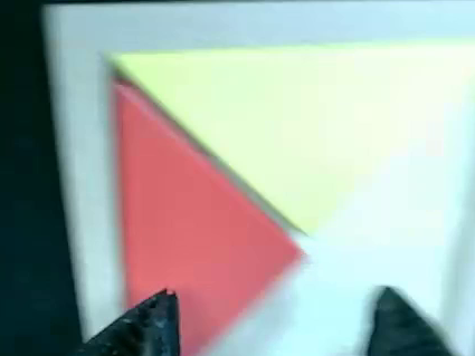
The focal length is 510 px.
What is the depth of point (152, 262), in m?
0.14
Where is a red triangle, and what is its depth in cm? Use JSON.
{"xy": [198, 240], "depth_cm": 13.6}
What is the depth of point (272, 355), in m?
0.17
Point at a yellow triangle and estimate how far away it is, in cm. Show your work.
Position in the image: (302, 119)
Opposite edges: (320, 46), (327, 218)
Size in the image = √((327 - 320)² + (218 - 46)²) = 172 px
Real size ≈ 4.6 cm
Depth = focal length × real size / size in the image = 510 × 4.6 / 172 = 13.6 cm
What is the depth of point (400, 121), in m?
0.13
